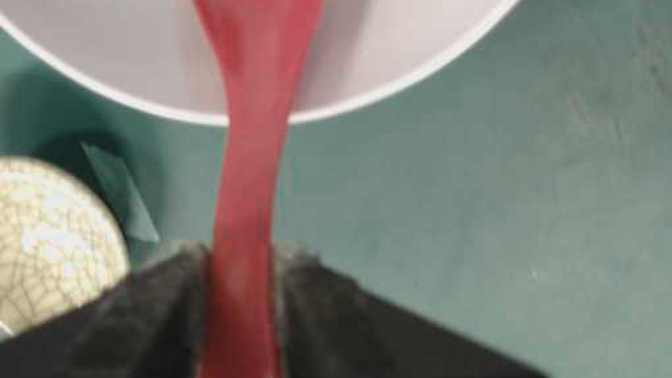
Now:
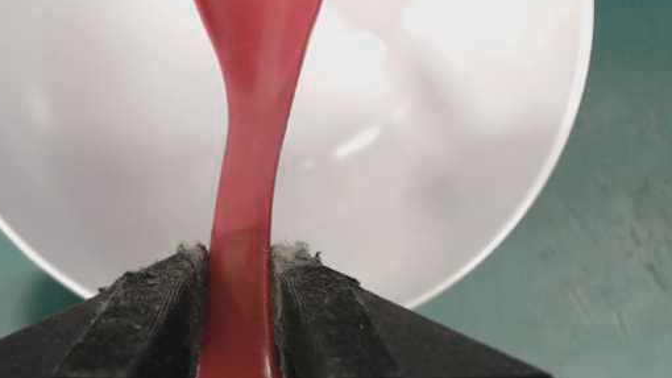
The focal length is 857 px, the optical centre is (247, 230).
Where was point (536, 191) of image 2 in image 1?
out of view
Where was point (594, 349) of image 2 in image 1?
[589, 159]
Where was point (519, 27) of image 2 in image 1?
out of view
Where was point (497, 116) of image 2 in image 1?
out of view
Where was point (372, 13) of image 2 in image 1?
out of view
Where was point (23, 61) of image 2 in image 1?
out of view
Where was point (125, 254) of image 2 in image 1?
[107, 22]
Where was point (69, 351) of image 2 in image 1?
on the gripper
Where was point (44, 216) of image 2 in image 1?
out of view
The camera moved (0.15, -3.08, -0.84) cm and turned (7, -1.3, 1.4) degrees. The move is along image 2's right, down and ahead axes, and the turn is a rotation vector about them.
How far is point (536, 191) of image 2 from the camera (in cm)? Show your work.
Match in image 1: out of view, so can't triangulate
Estimated depth ≈ 19.4 cm
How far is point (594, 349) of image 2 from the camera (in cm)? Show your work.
Match in image 1: (589, 159)
Lens distortion: small
Corrected for the turn = (589, 159) rotated by (-7, 1.3, -1.4) degrees = (610, 255)
Parallax in y = 255 - 349 = -94 px
Pixels from centre = 255 - 230 = 25 px
Depth = (focal length * move down - pixels from centre * move ahead) / parallax = (857 * (-3.08) - 25 * (-0.84)) / (-94) = (-2639.56 - (-21)) / (-94) = -2618.56 / (-94) = 27.9 cm
